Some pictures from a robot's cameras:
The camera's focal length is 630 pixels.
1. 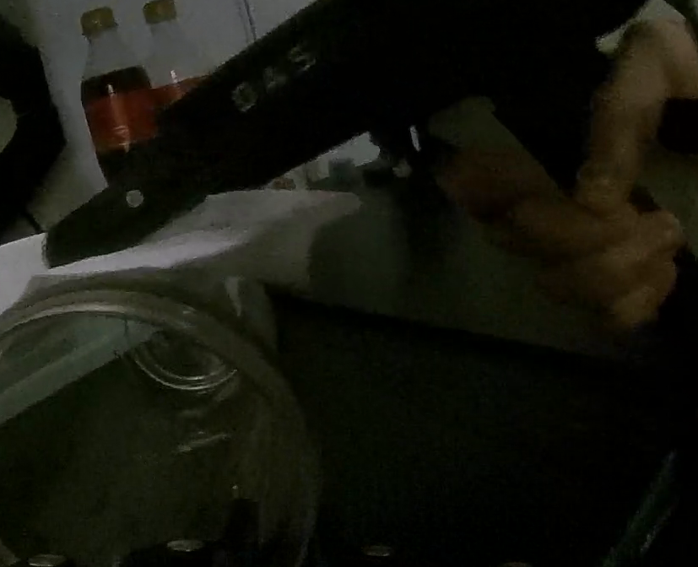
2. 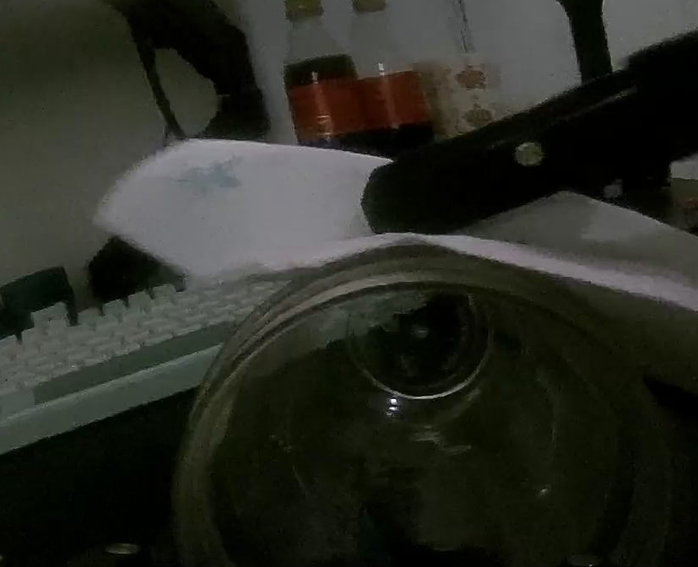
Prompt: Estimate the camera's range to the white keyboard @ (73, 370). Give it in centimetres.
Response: 32.8

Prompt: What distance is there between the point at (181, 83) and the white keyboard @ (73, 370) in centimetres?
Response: 36.2

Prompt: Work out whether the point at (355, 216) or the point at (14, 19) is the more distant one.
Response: point at (14, 19)

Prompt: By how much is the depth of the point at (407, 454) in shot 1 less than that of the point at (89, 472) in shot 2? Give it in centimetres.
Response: 3.5

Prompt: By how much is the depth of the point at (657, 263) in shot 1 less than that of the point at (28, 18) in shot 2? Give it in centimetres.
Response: 35.3

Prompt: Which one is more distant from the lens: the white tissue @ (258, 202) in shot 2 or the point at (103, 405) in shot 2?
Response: point at (103, 405) in shot 2

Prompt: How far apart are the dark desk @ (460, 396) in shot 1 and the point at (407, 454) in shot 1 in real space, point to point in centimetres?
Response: 4.2

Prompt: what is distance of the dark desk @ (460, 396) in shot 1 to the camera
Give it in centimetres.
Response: 25.4

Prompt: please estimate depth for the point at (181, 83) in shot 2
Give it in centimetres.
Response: 59.3

